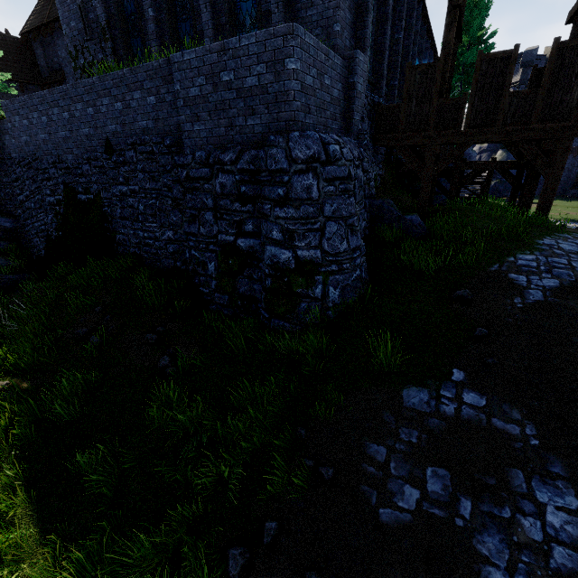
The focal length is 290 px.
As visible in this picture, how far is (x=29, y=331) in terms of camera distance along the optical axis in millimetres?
7391

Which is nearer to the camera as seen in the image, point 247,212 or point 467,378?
point 467,378

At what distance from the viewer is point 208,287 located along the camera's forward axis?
8.57 m

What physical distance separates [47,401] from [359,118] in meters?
10.7

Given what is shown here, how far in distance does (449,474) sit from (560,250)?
6610 millimetres

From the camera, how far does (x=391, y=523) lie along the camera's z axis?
3.62m

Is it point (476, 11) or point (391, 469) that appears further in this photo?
point (476, 11)

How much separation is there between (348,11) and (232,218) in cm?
839

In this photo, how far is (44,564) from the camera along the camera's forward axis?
3703 mm

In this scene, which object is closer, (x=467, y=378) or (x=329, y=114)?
(x=467, y=378)

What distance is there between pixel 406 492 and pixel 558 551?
1527 mm

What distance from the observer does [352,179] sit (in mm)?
6598

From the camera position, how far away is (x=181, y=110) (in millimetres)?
7625

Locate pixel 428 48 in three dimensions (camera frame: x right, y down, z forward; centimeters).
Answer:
(1083, -1867, 2242)

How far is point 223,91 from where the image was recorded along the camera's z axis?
6871 mm

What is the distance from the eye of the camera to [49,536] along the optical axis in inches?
147

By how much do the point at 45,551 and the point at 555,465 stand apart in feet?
22.4

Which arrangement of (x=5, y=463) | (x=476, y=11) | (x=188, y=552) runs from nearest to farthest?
(x=188, y=552) → (x=5, y=463) → (x=476, y=11)

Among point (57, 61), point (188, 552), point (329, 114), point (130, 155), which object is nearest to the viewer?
point (188, 552)

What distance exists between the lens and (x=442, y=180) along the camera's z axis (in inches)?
1077

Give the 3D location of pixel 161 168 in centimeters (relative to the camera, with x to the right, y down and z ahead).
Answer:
(-382, -360, 863)

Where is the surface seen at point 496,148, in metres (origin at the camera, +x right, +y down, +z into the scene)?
(28.37, -19.22, 39.56)

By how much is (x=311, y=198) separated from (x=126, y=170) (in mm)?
6858
